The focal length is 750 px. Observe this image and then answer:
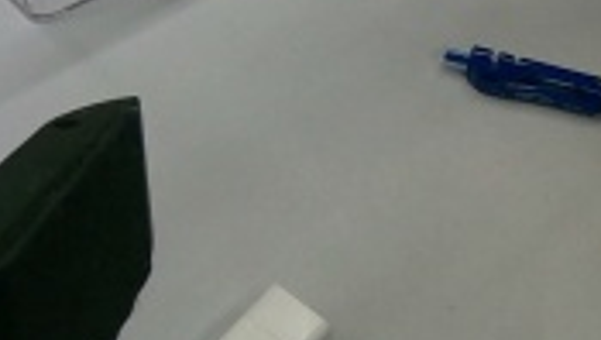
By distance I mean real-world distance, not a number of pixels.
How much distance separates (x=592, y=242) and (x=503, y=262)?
0.100 ft

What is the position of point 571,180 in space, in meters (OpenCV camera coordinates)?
(0.090, 0.003, 0.241)

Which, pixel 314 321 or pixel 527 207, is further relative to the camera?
pixel 527 207

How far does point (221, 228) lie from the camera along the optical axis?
228 mm

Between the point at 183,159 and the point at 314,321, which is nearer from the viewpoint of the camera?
the point at 314,321

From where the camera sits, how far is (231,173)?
0.240 metres

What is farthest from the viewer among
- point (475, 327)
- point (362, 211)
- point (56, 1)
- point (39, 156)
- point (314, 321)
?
point (56, 1)

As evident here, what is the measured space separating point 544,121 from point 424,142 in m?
0.045

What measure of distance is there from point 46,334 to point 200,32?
0.216m

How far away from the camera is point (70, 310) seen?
7.9 centimetres

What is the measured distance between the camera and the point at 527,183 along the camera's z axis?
0.789 feet

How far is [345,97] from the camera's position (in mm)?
261

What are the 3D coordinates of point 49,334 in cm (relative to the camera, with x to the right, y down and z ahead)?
(-2.4, 1.5, 7.5)

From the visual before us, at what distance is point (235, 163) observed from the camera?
243 millimetres

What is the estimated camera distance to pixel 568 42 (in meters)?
0.281

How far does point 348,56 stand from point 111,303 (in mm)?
197

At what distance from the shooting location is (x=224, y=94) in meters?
0.262

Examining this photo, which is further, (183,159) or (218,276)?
(183,159)

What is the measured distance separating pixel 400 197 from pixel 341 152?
0.025 metres

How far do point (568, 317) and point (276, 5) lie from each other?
0.158m

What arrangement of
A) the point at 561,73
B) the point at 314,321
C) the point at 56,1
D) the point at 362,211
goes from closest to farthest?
1. the point at 314,321
2. the point at 362,211
3. the point at 561,73
4. the point at 56,1

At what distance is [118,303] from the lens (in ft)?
0.301

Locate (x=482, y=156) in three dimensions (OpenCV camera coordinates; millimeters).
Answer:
(61, -5, 247)
